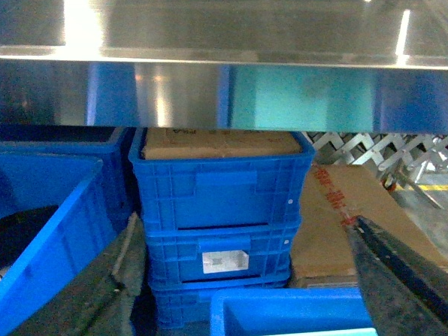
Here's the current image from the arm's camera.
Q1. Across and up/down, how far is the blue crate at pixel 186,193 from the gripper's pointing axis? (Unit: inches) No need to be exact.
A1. 3 in to the left and 10 in down

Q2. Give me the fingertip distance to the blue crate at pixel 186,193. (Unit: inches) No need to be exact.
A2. 17 in

